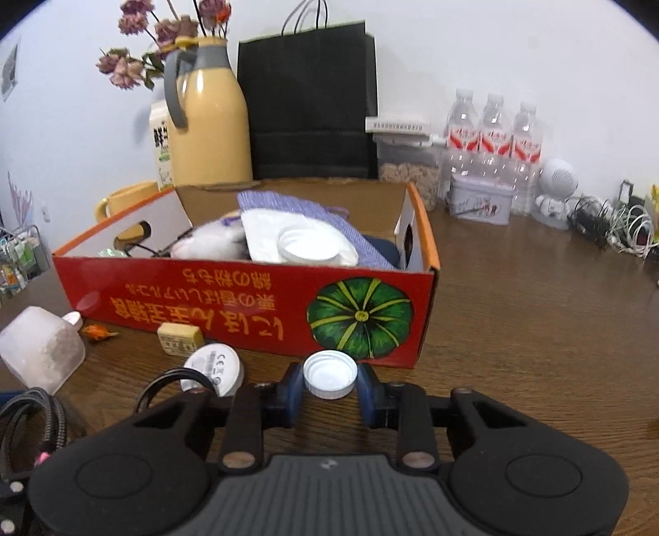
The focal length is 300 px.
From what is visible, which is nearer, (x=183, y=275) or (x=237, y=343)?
(x=183, y=275)

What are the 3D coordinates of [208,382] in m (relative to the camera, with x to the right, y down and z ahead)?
(-0.064, 0.045, 0.150)

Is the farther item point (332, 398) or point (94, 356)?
point (94, 356)

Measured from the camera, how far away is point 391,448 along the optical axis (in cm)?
14.1

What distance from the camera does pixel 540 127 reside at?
1.287ft

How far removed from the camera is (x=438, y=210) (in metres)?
0.48

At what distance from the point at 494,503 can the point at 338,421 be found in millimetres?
123

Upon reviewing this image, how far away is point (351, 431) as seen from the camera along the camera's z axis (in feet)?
0.49

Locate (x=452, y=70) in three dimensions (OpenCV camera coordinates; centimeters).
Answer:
(23.2, -42.6, 42.3)

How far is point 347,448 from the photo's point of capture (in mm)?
142

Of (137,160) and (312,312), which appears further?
(137,160)

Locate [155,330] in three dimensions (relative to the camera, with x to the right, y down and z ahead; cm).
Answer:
(-13.7, 2.6, 21.3)

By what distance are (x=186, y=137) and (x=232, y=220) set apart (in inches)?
10.22

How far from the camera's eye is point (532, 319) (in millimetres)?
225

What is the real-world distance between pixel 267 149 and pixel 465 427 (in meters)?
0.55

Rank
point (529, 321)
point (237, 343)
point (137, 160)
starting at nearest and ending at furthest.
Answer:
point (237, 343) < point (529, 321) < point (137, 160)

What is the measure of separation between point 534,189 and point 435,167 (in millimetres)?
223

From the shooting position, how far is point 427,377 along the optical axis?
0.18 metres

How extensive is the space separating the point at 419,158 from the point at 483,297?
0.914 ft

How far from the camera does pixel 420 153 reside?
42.2 centimetres

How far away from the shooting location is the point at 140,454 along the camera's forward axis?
0.164 ft

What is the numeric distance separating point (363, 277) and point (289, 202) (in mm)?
156

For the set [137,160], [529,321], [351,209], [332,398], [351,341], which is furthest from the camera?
[137,160]
